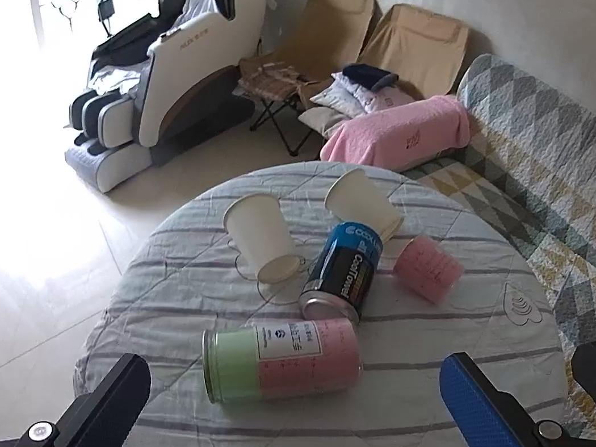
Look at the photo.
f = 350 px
Viewing this photo upside down, on which side of the pink cup seen at x=428, y=269 does the massage chair seen at x=170, y=75 appear: left or right?
=> right
Is it wrong to say the pink cup seen at x=428, y=269 isn't to the left of the massage chair seen at x=170, y=75?
=> no
If the camera were focused on the massage chair seen at x=170, y=75, would switching to the pink cup seen at x=428, y=269 mean focusing nearer?
=> yes
Would a depth camera at this viewpoint give the massage chair seen at x=170, y=75 a greater depth reading than the white paper cup seen at x=259, y=239?
=> yes
